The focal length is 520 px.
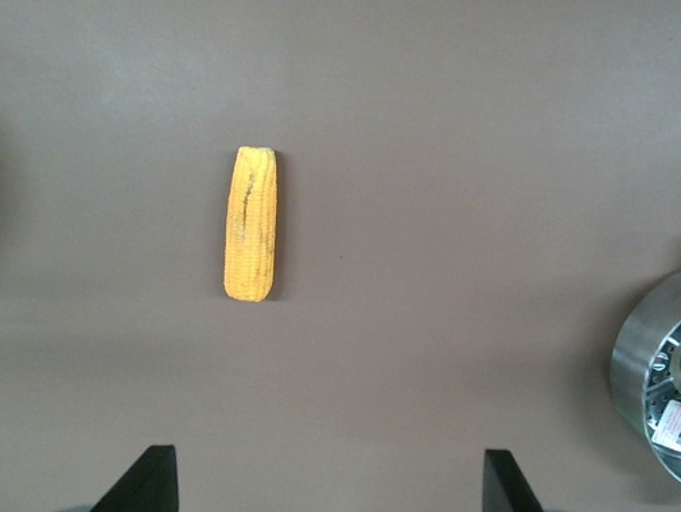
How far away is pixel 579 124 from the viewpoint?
518 millimetres

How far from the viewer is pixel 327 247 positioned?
1.842ft

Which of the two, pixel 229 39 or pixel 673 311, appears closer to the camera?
pixel 673 311

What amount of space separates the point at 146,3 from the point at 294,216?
0.255 meters

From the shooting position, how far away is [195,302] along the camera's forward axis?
1.918 feet

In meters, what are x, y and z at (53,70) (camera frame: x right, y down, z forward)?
(-0.294, -0.189, 0.552)

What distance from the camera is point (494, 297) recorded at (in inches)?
21.90

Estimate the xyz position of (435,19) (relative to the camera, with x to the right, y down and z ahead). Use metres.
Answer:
(0.094, -0.232, 0.513)

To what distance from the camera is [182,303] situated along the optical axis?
0.586m

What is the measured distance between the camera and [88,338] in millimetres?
603

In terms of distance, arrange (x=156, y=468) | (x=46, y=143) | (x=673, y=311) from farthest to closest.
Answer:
(x=46, y=143)
(x=673, y=311)
(x=156, y=468)

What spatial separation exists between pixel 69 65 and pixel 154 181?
141 mm

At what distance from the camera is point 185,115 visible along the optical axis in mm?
549

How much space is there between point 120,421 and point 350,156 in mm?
407

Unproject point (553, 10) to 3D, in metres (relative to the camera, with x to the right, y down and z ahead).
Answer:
(0.209, -0.240, 0.502)

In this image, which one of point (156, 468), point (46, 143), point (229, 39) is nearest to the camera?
point (156, 468)

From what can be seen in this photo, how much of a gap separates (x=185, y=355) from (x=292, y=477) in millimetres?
193

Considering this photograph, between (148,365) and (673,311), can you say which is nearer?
(673,311)

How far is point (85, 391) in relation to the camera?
615 mm

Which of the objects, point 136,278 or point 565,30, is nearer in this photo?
point 565,30

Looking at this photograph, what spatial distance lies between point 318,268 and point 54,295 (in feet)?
0.981

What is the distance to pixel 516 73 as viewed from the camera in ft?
1.689

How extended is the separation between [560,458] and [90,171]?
61.4 centimetres
